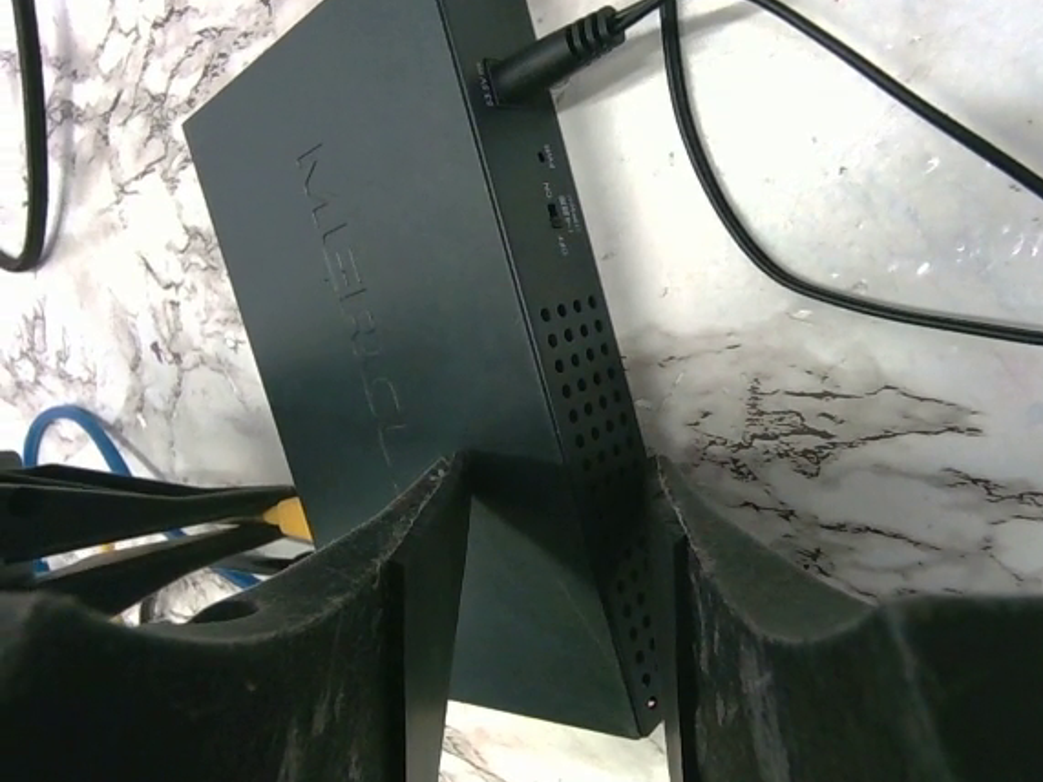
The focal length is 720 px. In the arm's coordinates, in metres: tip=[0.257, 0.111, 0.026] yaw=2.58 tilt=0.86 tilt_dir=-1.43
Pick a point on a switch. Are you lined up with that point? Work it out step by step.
Switch: pixel (419, 245)
Where the gripper would land, going straight down: (562, 473)
Error right in the image ≈ -0.026 m
Error up in the image ≈ 0.046 m
Image right, in the arm's axes = (cos(yaw), sin(yaw)) = (cos(2.58), sin(2.58)) = (-0.846, 0.533)
Image up, in the arm's axes = (-sin(yaw), cos(yaw)) = (-0.533, -0.846)
Move = error right × image right + error up × image up = -0.026 × (-0.846, 0.533) + 0.046 × (-0.533, -0.846) = (-0.003, -0.053) m
Goal = tip + move = (0.257, 0.111) + (-0.003, -0.053) = (0.254, 0.058) m
Distance to move = √((-0.003)² + (-0.053)²) = 0.053 m
Lined up (within 0.02 m)? 0.053 ≥ 0.02, so no
